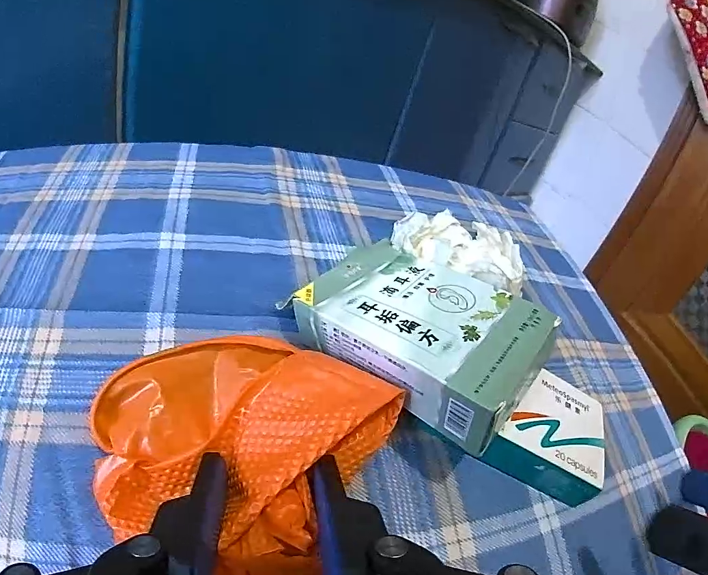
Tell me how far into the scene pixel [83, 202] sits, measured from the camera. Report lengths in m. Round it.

0.20 m, roughly.

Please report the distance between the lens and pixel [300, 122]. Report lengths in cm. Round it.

I'd say 58 cm.

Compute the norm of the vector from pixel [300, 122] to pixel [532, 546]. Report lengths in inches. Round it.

About 23 in, straight-line.

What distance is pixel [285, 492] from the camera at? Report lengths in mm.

I'd say 99 mm.

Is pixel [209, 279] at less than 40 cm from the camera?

yes

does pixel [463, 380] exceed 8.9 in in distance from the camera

no

